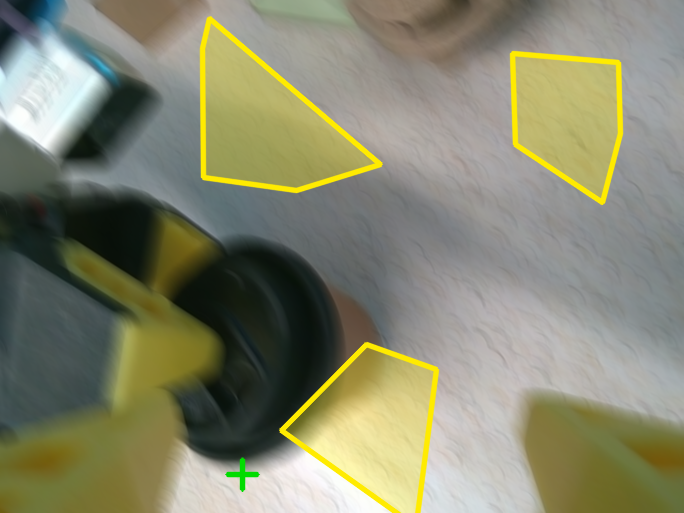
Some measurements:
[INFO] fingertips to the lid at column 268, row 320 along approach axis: 58 millimeters
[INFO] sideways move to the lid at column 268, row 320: left by 29 millimeters
